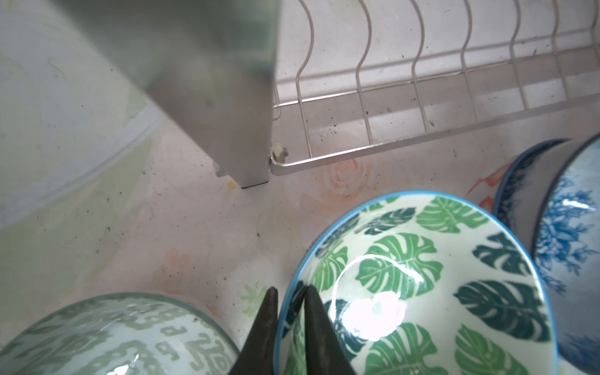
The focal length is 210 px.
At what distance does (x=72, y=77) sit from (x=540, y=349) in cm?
30.2

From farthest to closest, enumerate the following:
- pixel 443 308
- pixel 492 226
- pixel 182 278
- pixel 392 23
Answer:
1. pixel 392 23
2. pixel 182 278
3. pixel 443 308
4. pixel 492 226

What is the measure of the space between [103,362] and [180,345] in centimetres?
4.0

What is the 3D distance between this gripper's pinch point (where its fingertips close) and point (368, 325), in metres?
0.067

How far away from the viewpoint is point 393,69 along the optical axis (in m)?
0.179

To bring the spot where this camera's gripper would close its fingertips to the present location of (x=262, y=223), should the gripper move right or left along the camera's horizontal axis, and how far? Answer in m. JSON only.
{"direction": "left", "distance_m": 0.021}

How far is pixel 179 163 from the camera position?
0.151 metres

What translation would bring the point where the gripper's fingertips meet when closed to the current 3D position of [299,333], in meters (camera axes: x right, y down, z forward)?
(0.004, 0.017, 0.006)

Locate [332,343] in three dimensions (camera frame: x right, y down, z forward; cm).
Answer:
(1.2, 4.6, 6.3)

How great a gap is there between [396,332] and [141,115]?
8.54 inches

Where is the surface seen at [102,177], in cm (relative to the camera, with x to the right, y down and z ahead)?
(-13.0, -0.2, 14.4)

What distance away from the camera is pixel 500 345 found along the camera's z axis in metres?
0.102

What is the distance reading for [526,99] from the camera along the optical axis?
0.191 m

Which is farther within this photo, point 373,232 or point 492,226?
point 373,232

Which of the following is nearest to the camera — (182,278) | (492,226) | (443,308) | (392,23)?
(492,226)

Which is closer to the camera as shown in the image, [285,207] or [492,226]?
[492,226]

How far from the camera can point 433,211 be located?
3.83 inches

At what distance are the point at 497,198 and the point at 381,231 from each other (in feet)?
0.215

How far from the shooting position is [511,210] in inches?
4.28

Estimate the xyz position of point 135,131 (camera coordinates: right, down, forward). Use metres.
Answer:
(-0.112, -0.033, 0.150)

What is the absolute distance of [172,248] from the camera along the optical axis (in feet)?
0.474

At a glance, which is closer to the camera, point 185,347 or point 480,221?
point 480,221

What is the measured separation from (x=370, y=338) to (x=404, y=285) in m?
0.036

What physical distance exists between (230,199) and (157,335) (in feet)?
0.291

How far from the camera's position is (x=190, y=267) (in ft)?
0.474

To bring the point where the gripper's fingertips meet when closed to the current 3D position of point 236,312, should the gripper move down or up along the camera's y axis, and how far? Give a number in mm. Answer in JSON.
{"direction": "down", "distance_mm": 34}

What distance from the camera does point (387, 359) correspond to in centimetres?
12.4
